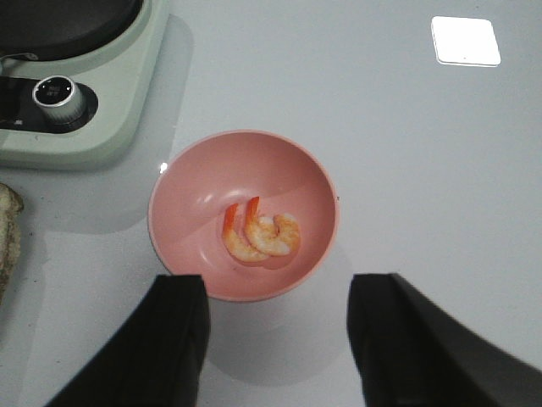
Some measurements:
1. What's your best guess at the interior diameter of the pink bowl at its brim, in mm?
128
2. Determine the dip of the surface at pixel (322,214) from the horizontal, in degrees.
65
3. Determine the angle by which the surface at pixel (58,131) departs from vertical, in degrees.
83
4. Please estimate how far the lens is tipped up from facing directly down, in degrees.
26
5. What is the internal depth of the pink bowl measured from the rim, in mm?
50
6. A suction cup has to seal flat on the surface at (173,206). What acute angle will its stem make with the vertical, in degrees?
65
